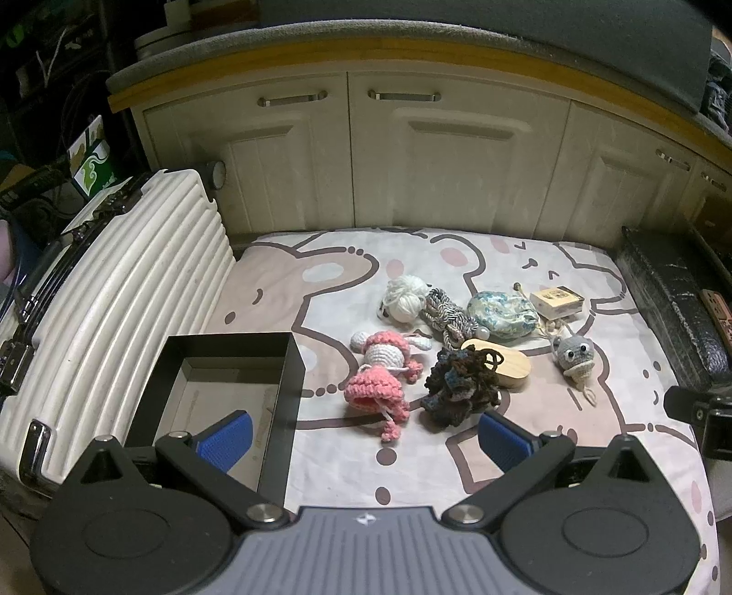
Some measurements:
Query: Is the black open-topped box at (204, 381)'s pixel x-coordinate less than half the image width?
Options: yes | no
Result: yes
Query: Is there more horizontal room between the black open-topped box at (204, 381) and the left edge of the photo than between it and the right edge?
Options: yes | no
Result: no
